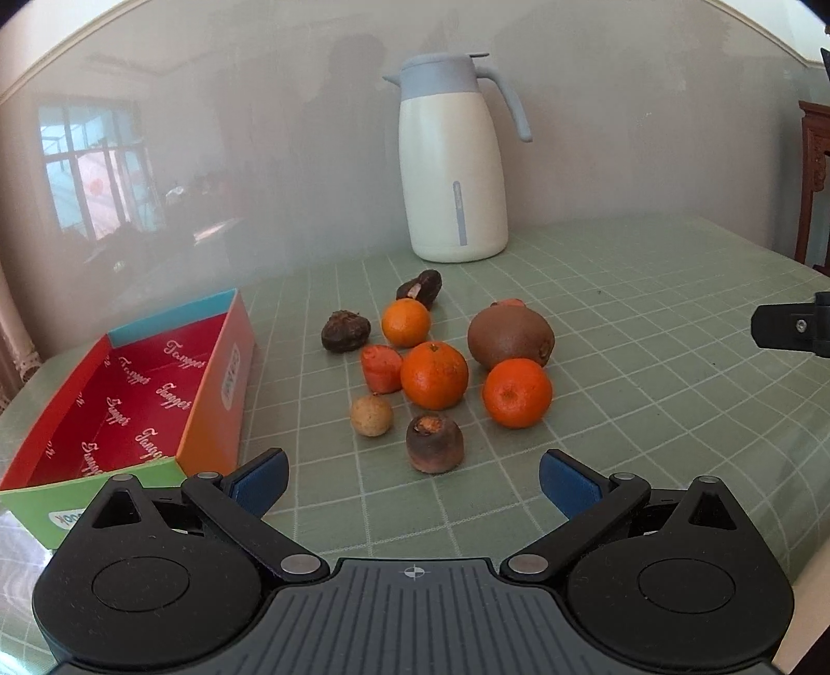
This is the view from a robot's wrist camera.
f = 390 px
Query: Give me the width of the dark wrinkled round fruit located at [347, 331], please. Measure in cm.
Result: 3.7 cm
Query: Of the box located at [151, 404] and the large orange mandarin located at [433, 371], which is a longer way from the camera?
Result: the box
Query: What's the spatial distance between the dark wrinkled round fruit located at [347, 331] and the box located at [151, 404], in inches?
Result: 7.3 in
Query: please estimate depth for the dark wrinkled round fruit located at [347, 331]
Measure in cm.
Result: 29.8 cm
